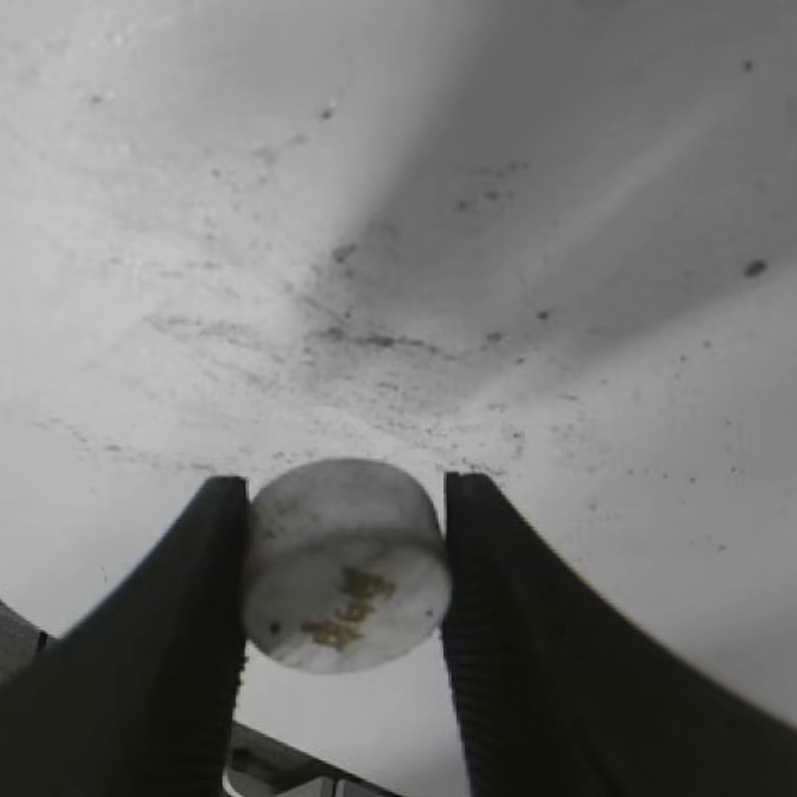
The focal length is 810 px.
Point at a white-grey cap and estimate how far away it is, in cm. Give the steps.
Pixel: (346, 573)
Opposite edges: (347, 459), (347, 673)
Size in the image = 673 − 459 = 214 px
Physical size ≈ 2.8 cm
Distance from the camera = focal length × physical size / size in the image = 810 × 2.8 / 214 = 10.6 cm
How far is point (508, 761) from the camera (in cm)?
7.9
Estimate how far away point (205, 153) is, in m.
0.12
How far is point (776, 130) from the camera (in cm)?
10.2
